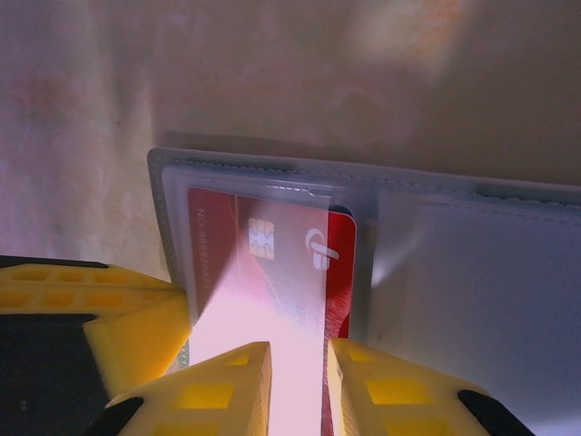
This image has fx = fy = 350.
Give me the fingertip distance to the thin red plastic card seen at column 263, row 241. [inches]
1.3 inches
